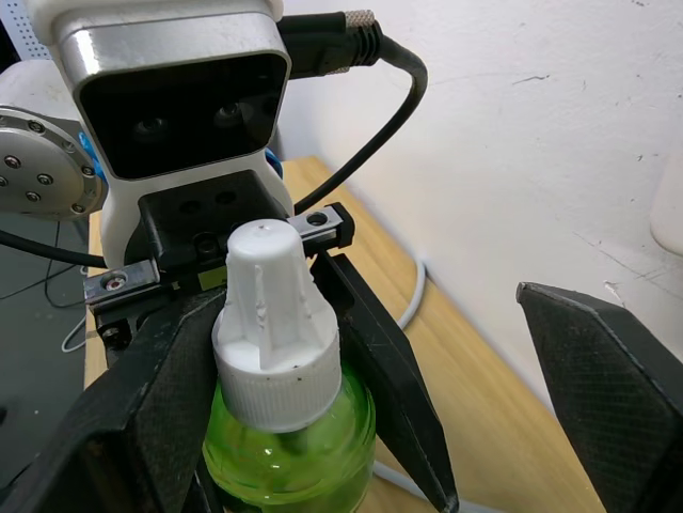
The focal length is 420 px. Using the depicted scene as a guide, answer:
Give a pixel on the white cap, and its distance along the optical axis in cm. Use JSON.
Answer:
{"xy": [275, 322], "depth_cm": 8.4}

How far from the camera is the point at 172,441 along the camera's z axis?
67mm

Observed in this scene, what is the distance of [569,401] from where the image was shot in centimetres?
7.8

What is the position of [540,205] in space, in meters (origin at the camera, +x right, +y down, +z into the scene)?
(0.134, -0.033, 0.278)

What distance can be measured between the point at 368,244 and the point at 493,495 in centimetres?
23.7

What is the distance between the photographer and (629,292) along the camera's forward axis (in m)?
0.238

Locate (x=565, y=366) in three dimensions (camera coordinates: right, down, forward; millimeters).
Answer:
(43, 21, 79)

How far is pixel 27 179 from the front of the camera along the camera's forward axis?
0.643ft

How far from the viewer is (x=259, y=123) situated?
109 millimetres

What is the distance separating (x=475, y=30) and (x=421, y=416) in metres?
0.276

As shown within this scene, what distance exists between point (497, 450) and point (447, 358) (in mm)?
73

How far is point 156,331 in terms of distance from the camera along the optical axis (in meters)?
0.073

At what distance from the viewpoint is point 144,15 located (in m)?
0.080

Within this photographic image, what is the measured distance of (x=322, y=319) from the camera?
9.0 centimetres

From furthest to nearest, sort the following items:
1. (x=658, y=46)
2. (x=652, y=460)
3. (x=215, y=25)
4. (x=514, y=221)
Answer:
1. (x=514, y=221)
2. (x=658, y=46)
3. (x=215, y=25)
4. (x=652, y=460)

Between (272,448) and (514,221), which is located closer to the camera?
(272,448)

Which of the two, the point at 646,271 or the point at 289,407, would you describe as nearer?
the point at 289,407

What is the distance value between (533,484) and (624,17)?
0.861ft
